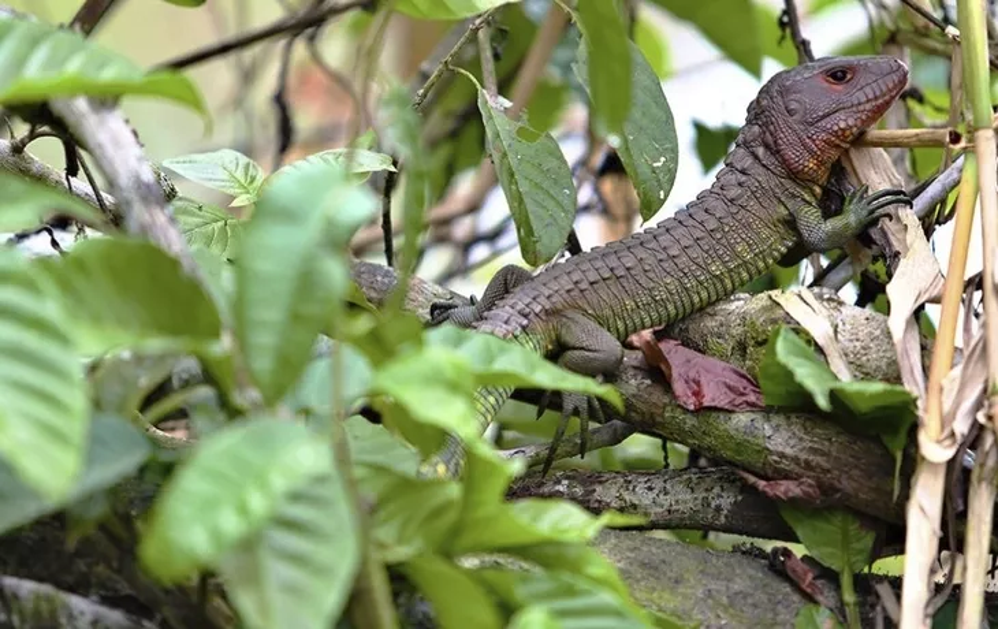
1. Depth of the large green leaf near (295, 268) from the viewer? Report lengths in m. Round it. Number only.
0.77
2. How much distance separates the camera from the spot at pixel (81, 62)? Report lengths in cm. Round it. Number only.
84
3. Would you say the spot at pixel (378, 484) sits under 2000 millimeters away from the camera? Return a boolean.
True
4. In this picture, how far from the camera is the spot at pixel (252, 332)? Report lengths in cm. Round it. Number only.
78
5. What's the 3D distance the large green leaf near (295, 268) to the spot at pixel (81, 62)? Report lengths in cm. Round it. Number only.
17
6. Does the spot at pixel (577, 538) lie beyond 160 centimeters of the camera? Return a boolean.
False
